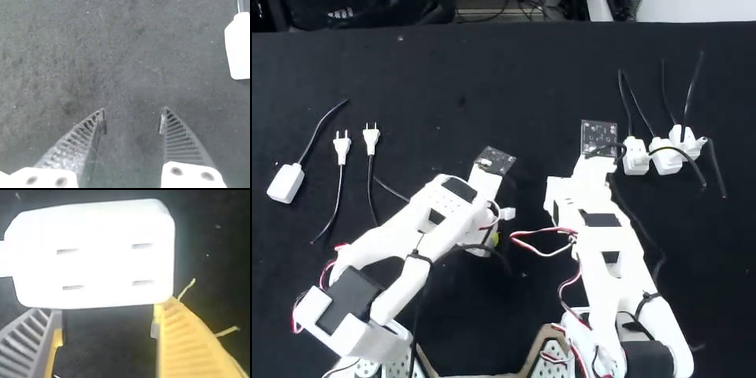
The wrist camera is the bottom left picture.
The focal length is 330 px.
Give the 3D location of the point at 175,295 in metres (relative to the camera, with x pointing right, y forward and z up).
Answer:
(0.020, 0.130, -0.004)

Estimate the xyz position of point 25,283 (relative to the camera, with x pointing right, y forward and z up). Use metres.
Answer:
(-0.030, 0.098, 0.000)

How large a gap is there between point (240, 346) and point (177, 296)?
3.7 centimetres

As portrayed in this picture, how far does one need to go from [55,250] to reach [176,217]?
46 mm

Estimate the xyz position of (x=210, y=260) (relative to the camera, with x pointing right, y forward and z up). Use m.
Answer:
(0.031, 0.124, 0.009)

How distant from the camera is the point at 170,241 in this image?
0.093m

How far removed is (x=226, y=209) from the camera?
115 millimetres

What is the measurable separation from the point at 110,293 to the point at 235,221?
53 mm

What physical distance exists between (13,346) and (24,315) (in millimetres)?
14

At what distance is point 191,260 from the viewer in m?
0.123

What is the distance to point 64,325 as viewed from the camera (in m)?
0.115

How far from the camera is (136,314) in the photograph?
0.433ft

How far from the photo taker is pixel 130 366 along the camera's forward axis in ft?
0.472

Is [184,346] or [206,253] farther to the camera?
[206,253]

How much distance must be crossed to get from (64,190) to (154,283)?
43mm

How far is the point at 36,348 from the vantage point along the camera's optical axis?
0.320ft

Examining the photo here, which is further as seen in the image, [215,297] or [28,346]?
[215,297]

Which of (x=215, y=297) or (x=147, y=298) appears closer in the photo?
(x=147, y=298)

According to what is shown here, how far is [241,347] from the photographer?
0.144 meters

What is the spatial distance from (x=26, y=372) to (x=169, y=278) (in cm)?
4.8

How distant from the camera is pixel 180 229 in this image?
117 mm
